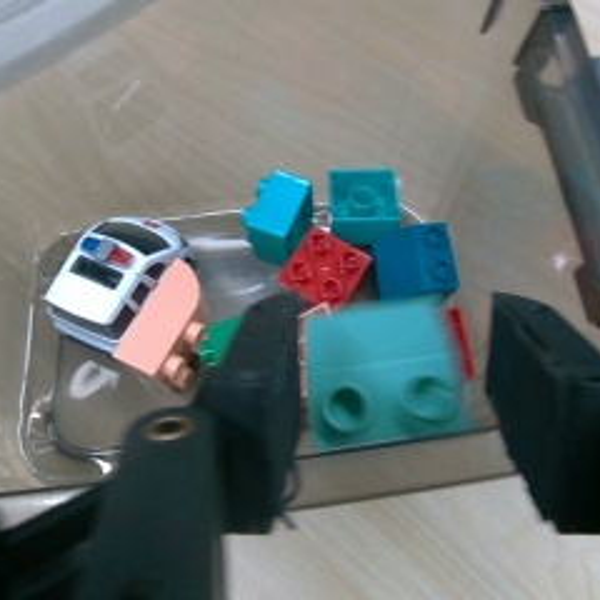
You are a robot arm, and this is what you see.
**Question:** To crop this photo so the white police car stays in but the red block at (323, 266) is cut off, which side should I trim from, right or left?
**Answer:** right

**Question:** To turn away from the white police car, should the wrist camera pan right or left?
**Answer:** right

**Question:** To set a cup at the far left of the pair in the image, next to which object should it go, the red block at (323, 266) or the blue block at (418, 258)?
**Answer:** the red block

